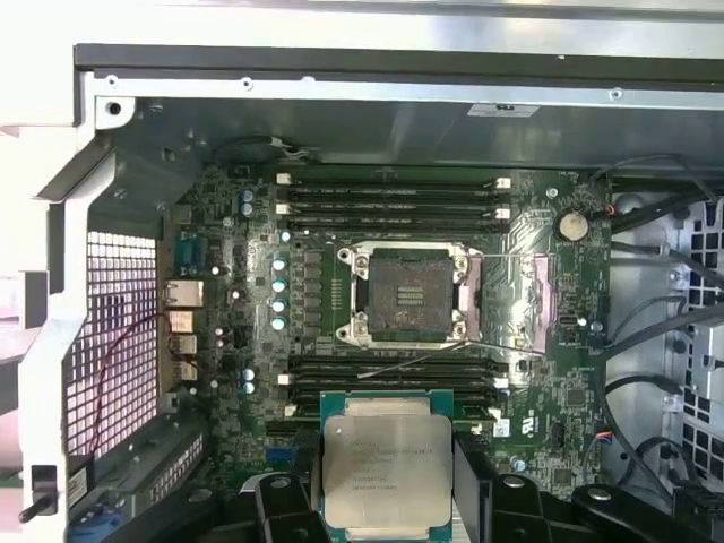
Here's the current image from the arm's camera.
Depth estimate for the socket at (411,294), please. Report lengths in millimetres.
Roughly 316 millimetres.
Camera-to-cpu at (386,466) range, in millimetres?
Roughly 144 millimetres.
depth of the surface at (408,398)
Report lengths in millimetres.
Roughly 151 millimetres.
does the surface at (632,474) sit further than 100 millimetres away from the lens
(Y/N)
Y.
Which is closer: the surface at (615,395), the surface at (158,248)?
The surface at (158,248).
